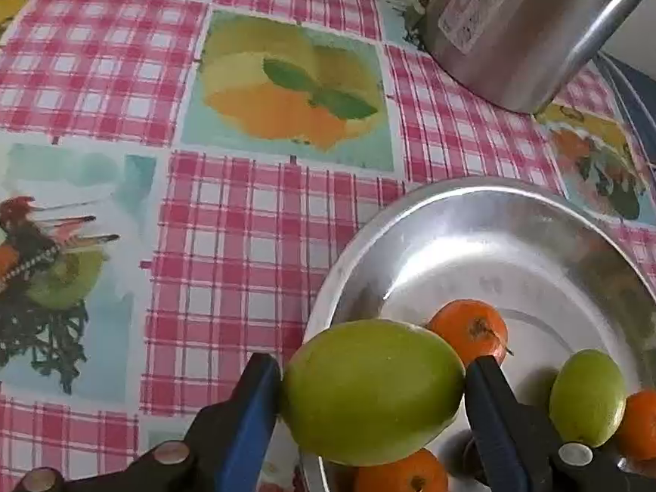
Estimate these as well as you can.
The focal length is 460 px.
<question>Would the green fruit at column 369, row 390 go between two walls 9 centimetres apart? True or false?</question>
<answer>true</answer>
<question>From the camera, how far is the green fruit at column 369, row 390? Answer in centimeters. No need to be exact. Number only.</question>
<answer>10</answer>
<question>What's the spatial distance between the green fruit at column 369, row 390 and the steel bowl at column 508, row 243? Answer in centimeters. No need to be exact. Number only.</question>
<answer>17</answer>
